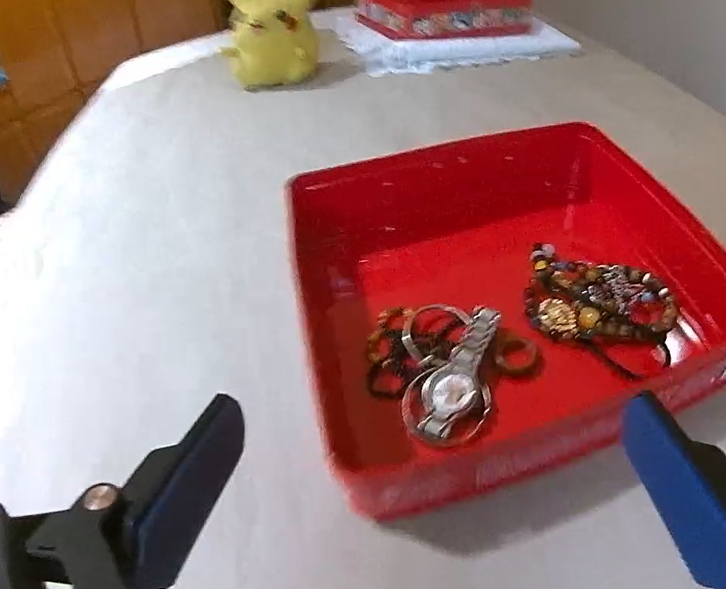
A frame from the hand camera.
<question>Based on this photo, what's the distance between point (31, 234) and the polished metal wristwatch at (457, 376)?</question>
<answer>517 millimeters.</answer>
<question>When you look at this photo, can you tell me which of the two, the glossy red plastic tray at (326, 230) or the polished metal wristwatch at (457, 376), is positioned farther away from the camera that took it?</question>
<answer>The glossy red plastic tray.</answer>
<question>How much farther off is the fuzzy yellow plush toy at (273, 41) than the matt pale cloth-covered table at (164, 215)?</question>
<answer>125 millimeters.</answer>
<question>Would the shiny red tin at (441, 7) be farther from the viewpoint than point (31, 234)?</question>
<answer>Yes.</answer>
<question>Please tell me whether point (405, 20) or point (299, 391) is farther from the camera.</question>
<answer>Point (405, 20).</answer>
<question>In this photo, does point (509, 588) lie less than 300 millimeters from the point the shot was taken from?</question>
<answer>Yes.</answer>
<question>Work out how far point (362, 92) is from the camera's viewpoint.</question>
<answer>586 millimeters.</answer>
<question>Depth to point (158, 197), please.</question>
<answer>470 millimeters.</answer>
